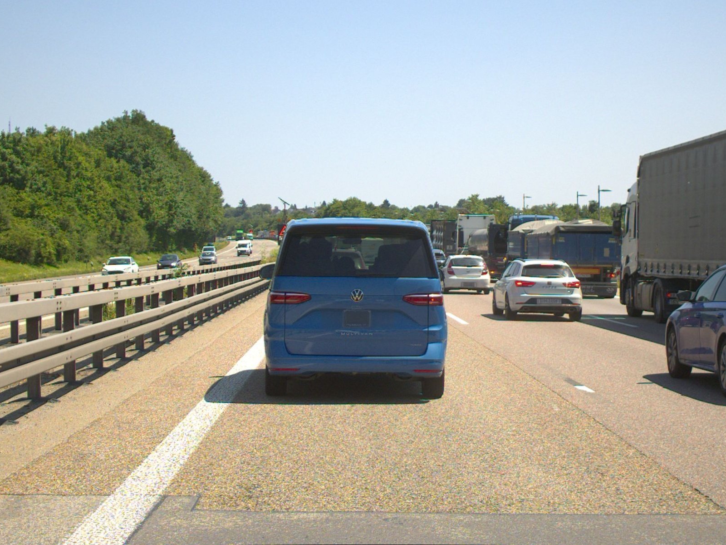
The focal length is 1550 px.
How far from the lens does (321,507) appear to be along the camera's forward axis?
9320mm

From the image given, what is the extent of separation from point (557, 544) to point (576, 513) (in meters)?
1.05

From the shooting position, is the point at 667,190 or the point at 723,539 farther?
the point at 667,190

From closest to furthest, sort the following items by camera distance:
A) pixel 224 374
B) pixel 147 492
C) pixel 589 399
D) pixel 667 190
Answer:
pixel 147 492, pixel 589 399, pixel 224 374, pixel 667 190

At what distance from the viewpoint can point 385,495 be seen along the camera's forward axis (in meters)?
9.80

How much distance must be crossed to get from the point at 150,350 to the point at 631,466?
12682 millimetres

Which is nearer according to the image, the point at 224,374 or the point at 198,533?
the point at 198,533

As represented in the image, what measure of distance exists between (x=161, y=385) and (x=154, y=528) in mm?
8987

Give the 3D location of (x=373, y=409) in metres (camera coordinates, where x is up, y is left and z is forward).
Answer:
(-1.32, -0.10, 15.12)

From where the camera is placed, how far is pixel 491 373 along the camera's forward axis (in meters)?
19.7

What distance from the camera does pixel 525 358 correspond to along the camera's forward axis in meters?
22.6

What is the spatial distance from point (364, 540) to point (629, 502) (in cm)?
213

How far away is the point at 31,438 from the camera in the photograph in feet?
41.3

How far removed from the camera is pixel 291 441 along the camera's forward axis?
12559 mm

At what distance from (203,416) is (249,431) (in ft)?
4.25

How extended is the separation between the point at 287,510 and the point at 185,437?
361 cm

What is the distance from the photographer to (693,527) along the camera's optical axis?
8804 millimetres

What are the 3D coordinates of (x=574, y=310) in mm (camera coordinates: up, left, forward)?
(-863, -4822, 35523)

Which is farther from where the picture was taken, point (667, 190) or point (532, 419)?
point (667, 190)

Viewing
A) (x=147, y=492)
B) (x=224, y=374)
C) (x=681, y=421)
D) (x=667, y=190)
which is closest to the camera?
(x=147, y=492)

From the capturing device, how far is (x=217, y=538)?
8.19m

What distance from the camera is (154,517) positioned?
8.85 metres

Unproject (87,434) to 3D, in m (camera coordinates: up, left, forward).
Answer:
(-1.32, 2.26, 12.76)
